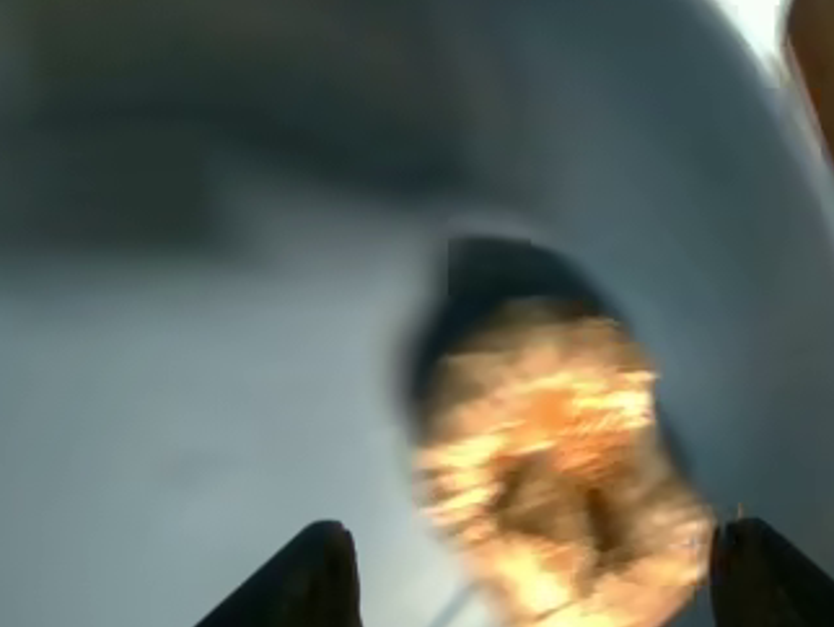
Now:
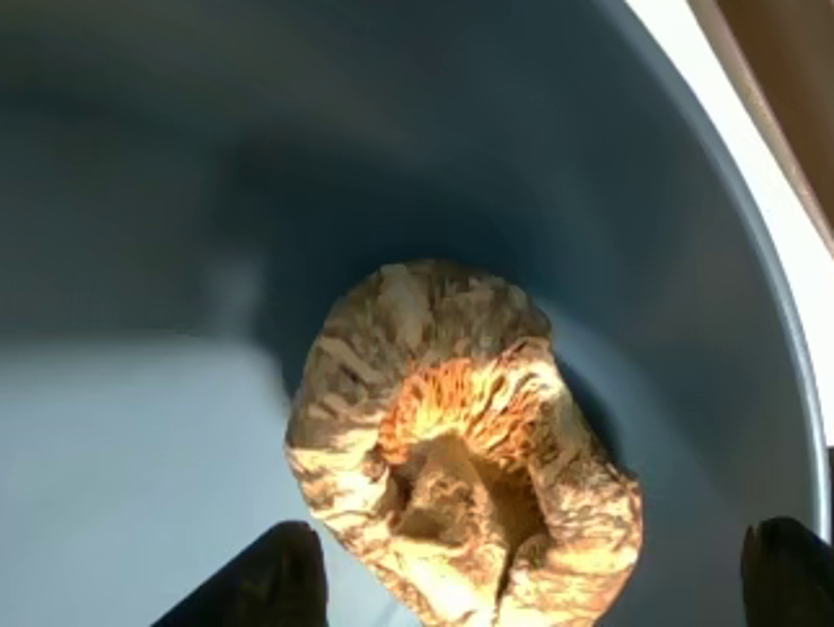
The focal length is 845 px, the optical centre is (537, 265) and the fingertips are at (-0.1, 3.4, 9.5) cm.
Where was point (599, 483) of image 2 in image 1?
[676, 507]
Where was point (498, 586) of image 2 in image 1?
[581, 588]
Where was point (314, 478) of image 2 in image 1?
[434, 476]
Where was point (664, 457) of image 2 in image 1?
[736, 490]
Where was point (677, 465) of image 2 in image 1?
[747, 497]
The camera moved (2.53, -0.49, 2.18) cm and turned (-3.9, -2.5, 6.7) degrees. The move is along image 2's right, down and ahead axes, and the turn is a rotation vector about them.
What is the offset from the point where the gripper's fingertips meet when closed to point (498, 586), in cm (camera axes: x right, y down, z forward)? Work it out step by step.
Match in image 1: (581, 588)
Lens distortion: small
Without the rotation = (581, 588) rotated by (3.9, 2.5, -6.7) degrees = (650, 516)
Shift in x = 650 − 498 = 152 px
Pixels from centre = 650 − 537 = 113 px
Depth = (focal length × move right − pixels from centre × move ahead) ÷ shift = (845 × 2.53 − 113 × 2.18) ÷ 152 = (2137.85 − 246.34) ÷ 152 = 1891.51 ÷ 152 = 12.4 cm
Right of the camera = (x − centre x) × depth ÷ focal length = (498 − 537) × 12.4 ÷ 845 = -0.6 cm
Down from the camera = (y − centre y) × depth ÷ focal length = (586 − 265) × 12.4 ÷ 845 = 4.7 cm
From the fingertips = (right, down, depth) − fingertips = (-0.6, 4.7, 12.4) − (-0.1, 3.4, 9.5) = (-0.5, 1.3, 2.9) cm
Is that point where the fingertips would close? no
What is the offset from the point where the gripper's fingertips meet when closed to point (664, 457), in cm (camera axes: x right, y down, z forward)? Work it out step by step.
Match in image 1: (736, 490)
Lens distortion: small
Without the rotation = (736, 490) rotated by (3.9, 2.5, -6.7) degrees = (794, 405)
Shift in x = 794 − 664 = 130 px
Pixels from centre = 794 − 537 = 257 px
Depth = (focal length × move right − pixels from centre × move ahead) ÷ shift = (845 × 2.53 − 257 × 2.18) ÷ 130 = (2137.85 − 560.26) ÷ 130 = 1577.59 ÷ 130 = 12.1 cm
Right of the camera = (x − centre x) × depth ÷ focal length = (664 − 537) × 12.1 ÷ 845 = 1.8 cm
Down from the camera = (y − centre y) × depth ÷ focal length = (457 − 265) × 12.1 ÷ 845 = 2.7 cm
From the fingertips = (right, down, depth) − fingertips = (1.8, 2.7, 12.1) − (-0.1, 3.4, 9.5) = (1.9, -0.7, 2.6) cm
Is that point where the fingertips would close? no
